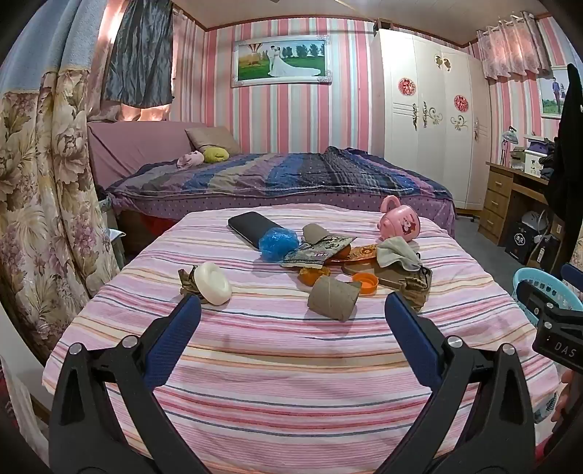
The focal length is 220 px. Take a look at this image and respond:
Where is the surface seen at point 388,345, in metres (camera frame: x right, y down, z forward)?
(0.108, 0.125, 0.210)

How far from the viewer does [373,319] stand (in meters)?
0.252

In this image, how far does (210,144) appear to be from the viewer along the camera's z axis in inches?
91.60

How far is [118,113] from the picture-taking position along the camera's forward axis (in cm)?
120.2

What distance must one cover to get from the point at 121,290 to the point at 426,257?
0.538 meters

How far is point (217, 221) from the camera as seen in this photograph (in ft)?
1.777

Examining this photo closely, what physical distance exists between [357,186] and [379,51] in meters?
2.122

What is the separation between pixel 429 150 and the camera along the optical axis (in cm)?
201.9

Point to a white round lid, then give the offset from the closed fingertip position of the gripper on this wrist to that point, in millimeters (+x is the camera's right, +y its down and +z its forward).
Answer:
(213,283), offset (-100, 32, 144)

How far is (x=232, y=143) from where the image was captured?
2673 mm

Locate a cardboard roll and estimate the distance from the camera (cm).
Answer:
[332, 298], 25.1 cm

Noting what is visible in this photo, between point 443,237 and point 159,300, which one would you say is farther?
point 443,237

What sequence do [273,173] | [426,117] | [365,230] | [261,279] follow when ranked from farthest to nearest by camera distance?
[426,117] > [273,173] > [365,230] > [261,279]

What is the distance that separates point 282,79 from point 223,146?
1.166 meters

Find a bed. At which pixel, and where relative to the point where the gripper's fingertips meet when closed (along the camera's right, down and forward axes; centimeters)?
(277, 179), offset (-6.7, -29.1, 94.3)

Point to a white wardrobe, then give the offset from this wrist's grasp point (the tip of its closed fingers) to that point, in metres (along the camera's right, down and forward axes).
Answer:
(426, 117), offset (1.470, -1.279, 1.758)

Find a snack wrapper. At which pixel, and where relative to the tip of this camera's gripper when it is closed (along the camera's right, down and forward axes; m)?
(319, 251), offset (0.044, -0.005, 0.220)

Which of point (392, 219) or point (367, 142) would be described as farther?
point (367, 142)

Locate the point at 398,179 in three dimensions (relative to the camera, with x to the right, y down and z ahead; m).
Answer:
(0.557, -0.274, 1.054)

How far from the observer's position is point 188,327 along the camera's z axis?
0.092 m

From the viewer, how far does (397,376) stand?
0.171 meters

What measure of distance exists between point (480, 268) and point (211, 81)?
340.8 centimetres

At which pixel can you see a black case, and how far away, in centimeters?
(251, 226), 48.4 centimeters
